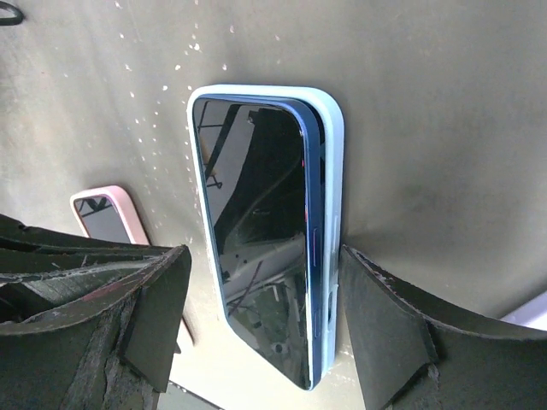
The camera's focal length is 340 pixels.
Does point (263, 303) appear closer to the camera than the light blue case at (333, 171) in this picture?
no

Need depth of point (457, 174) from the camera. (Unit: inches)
4.4 inches

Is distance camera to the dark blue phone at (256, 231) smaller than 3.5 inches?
no

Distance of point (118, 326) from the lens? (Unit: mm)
78 millimeters

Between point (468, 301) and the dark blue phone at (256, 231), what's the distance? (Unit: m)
0.089 meters

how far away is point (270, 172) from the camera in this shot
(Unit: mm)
131 millimeters

